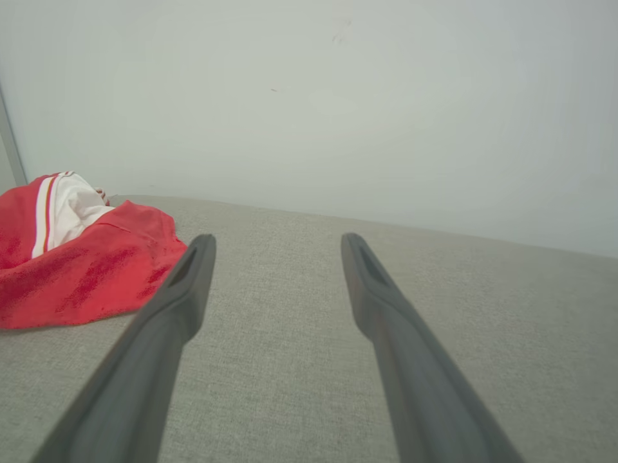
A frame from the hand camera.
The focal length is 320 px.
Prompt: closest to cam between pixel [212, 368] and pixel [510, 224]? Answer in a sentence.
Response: In the depth comparison of pixel [212, 368] and pixel [510, 224], the closer one is pixel [212, 368].

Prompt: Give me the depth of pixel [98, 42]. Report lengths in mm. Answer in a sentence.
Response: The range from the camera to pixel [98, 42] is 559mm.

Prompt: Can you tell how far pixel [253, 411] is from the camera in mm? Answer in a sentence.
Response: Pixel [253, 411] is at a depth of 207mm.

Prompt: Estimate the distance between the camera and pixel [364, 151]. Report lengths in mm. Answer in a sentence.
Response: Judging by eye, pixel [364, 151] is 627mm from the camera.

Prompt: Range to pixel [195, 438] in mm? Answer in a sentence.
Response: From where the picture was taken, pixel [195, 438] is about 190mm away.

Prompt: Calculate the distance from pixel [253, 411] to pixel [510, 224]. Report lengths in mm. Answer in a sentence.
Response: Measured in 3D, the distance from pixel [253, 411] to pixel [510, 224] is 672mm.

